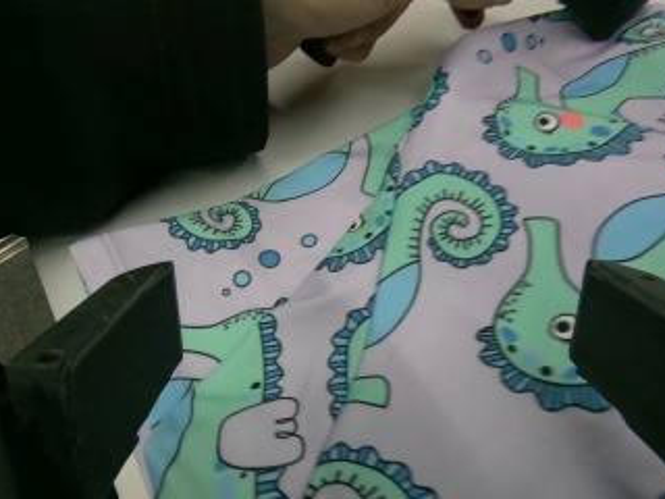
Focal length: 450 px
What's the camera depth reading for point <406, 475>? (Unit: mm) Roughly is fine. -> 113 millimetres
what's the real distance point <551, 67> to point <418, 396>
(Unit: mm) Roughly is fine. -> 151 millimetres
I need to know which of point <418, 396> and point <59, 300> is farther from the camera. -> point <59, 300>
